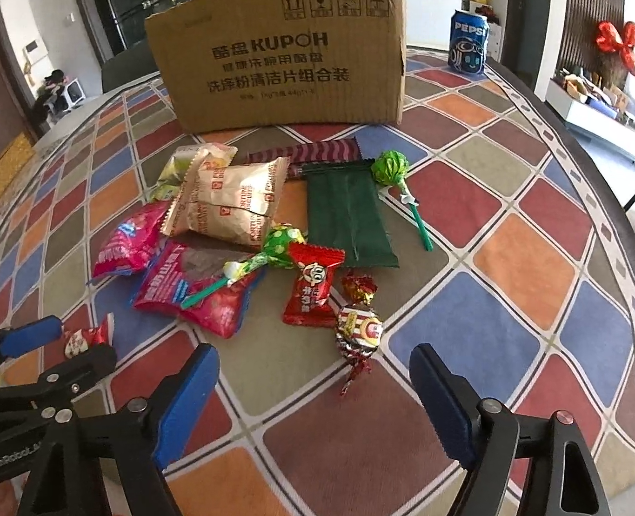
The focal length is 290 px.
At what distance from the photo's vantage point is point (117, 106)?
0.471 m

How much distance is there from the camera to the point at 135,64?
668mm

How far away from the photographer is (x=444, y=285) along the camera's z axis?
14.8 cm

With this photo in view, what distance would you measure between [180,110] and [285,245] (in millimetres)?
218

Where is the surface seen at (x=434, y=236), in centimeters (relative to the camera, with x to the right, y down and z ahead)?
(7.3, -1.4, 16.8)

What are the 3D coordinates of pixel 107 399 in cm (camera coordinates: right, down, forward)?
(-12.7, 8.4, 12.3)

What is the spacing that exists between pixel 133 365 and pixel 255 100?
238 mm

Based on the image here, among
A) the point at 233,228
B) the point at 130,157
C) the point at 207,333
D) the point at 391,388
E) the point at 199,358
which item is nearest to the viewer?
the point at 199,358

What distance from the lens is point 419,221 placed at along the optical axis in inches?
6.65

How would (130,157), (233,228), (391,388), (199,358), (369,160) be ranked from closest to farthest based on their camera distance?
(199,358) < (391,388) < (233,228) < (369,160) < (130,157)

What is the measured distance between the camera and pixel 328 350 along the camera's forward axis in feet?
0.445

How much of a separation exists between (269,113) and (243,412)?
9.73 inches

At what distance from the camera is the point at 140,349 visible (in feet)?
0.470

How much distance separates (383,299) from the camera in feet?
0.487

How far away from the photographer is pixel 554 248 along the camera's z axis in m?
0.152

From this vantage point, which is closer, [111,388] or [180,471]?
[180,471]

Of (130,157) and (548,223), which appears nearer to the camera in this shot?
(548,223)

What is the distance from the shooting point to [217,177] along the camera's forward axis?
166 mm

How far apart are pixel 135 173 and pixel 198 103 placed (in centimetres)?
10.2

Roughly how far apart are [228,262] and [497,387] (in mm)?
152

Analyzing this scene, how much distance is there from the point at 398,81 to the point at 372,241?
0.488 ft

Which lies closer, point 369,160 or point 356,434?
point 356,434

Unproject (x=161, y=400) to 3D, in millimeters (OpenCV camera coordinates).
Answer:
(-46, 42, 68)
